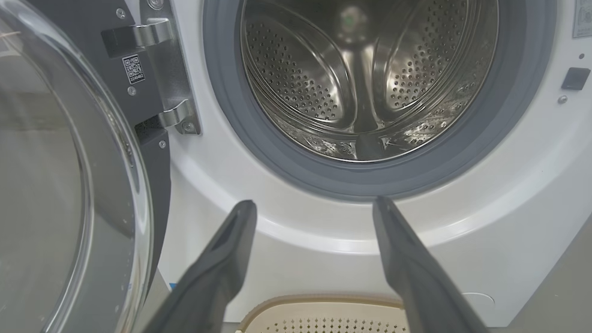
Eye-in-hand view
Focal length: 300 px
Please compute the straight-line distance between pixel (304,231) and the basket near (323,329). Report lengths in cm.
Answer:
About 17.4 cm.
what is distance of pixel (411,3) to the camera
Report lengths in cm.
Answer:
About 49.4 cm.
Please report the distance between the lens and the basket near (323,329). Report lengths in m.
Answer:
About 0.458 m.
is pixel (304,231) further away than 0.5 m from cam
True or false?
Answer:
False.
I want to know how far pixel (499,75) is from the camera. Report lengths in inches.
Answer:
About 10.9 in.
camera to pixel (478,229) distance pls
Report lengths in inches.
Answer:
About 14.0 in.
